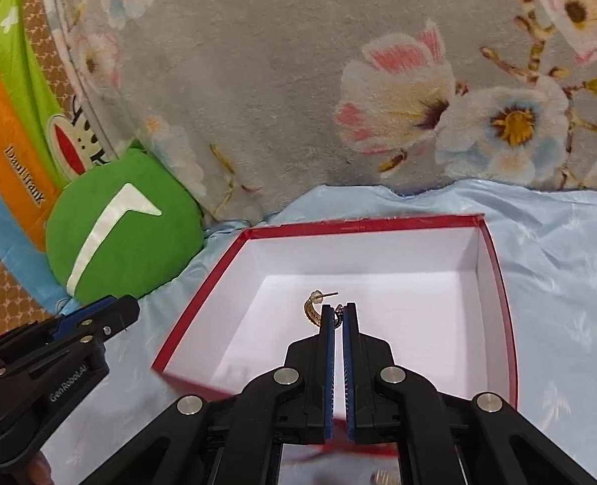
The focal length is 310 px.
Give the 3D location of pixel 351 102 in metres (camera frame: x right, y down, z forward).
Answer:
(0.069, -0.194, 0.391)

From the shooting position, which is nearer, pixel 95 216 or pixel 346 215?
pixel 346 215

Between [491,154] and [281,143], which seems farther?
[281,143]

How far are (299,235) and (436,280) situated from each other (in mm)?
193

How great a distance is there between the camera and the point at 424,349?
0.30 metres

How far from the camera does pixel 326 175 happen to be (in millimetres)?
506

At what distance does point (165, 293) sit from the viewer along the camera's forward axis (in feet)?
1.75

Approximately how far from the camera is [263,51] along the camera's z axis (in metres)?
0.37

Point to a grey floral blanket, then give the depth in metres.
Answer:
(337,28), 0.316 metres

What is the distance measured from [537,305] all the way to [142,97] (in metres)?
0.68

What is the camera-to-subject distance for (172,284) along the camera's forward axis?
1.795ft

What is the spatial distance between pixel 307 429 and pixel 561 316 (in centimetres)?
35.6

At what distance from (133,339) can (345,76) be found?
1.712 feet

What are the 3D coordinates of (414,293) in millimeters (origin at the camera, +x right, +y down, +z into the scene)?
(145, 65, 368)

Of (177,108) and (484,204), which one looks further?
(177,108)

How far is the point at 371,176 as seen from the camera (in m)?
0.48

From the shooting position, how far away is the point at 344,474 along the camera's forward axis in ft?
0.72

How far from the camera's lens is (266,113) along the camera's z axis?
0.45 m
